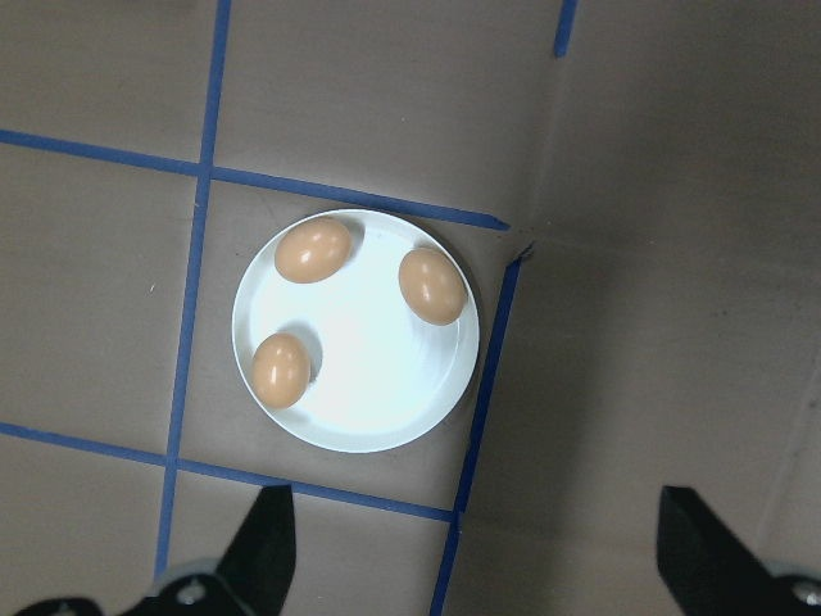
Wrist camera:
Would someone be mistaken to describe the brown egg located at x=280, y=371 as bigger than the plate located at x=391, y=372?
yes
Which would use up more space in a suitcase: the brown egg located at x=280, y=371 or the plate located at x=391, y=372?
the plate
